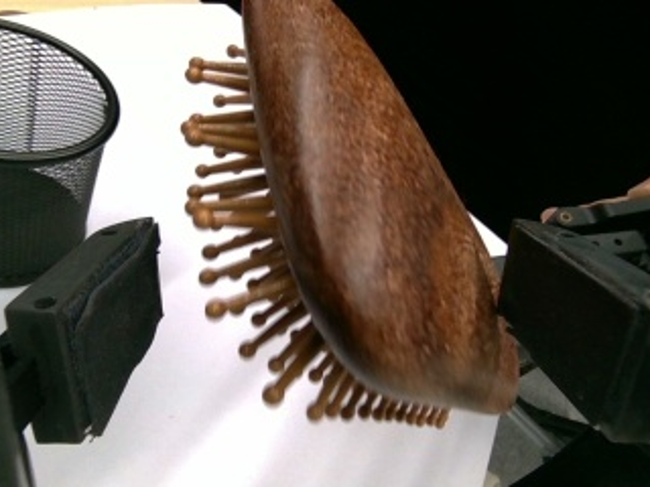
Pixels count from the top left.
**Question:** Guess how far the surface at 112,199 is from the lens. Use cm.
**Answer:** 28.9 cm

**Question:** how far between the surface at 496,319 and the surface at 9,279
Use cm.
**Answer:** 23.3 cm

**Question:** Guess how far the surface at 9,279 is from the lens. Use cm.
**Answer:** 22.0 cm

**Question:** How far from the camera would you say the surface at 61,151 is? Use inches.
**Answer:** 6.7 in

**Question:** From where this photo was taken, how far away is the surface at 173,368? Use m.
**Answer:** 0.244 m

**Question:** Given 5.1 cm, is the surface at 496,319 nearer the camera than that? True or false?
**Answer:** False

